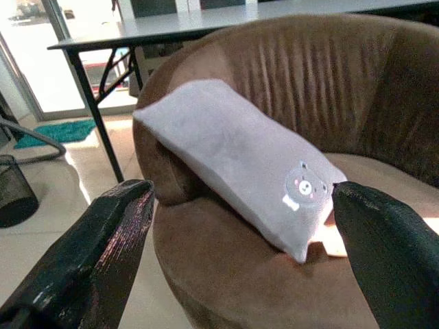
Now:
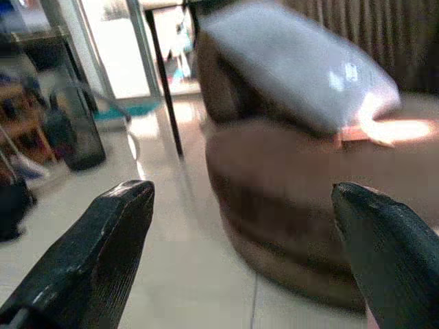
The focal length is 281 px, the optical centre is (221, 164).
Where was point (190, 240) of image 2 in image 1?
[144, 315]
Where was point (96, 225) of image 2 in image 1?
on the gripper
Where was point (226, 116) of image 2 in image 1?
[172, 200]
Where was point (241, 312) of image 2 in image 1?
out of view
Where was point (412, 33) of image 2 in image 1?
[354, 101]
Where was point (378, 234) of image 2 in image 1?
on the gripper
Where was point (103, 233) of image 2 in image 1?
on the gripper
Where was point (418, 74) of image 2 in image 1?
[360, 138]
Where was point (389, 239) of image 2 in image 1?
on the gripper
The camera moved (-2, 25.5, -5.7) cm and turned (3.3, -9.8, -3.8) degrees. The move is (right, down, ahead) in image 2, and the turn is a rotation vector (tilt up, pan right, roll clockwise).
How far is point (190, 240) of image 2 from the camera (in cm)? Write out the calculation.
Same point in image 1: (144, 315)
Lens distortion: small
Without the rotation = (144, 315) rotated by (-3.3, 9.8, 3.8) degrees = (182, 327)
Parallax in y = 327 − 240 = 87 px
Pixels from centre = 327 − 164 = 163 px
Depth = (focal length × move down − pixels from centre × move ahead) / parallax = (281 × 25.5 − 163 × (-5.7)) / 87 = (7165.5 − (-929.1)) / 87 = 8094.6 / 87 = 93.0 cm
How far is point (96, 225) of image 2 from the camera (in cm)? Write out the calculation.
Same point in image 1: it moves with the camera, so can't triangulate
Depth by eye ≈ 6.7 cm
